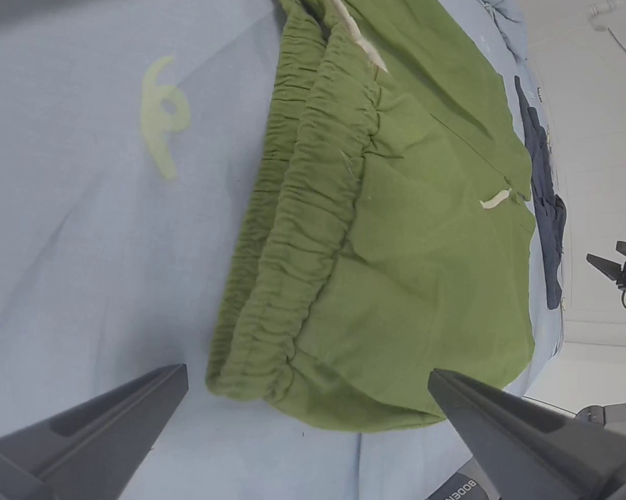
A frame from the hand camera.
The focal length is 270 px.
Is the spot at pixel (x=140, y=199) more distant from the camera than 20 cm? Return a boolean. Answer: False
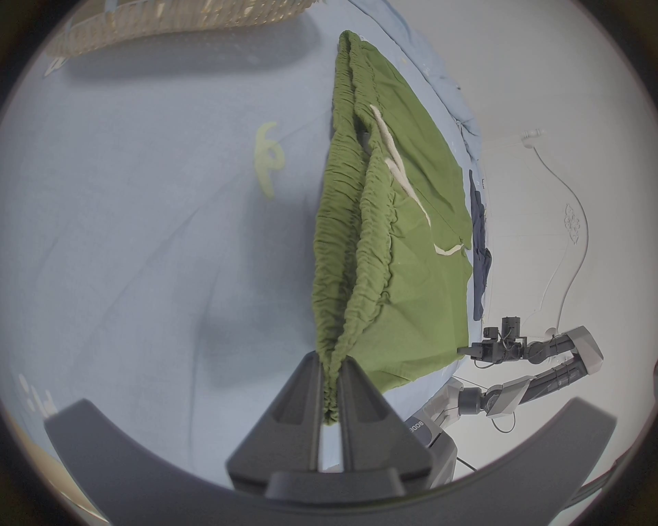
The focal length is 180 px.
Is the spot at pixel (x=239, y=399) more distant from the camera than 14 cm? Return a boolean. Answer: False
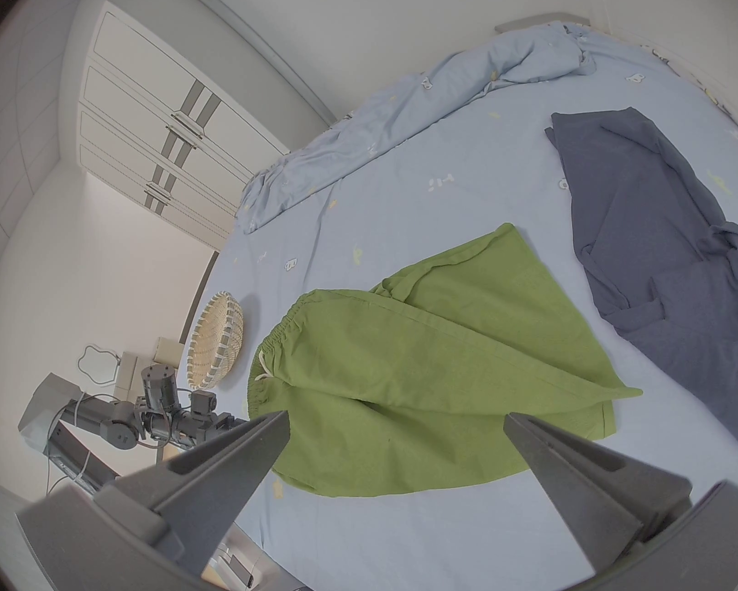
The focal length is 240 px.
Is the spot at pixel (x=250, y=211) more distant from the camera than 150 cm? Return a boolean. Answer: False
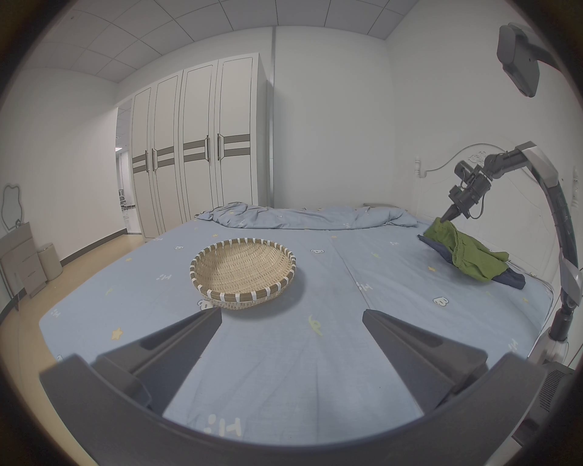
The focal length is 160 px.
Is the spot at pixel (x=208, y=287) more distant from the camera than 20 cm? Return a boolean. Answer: True
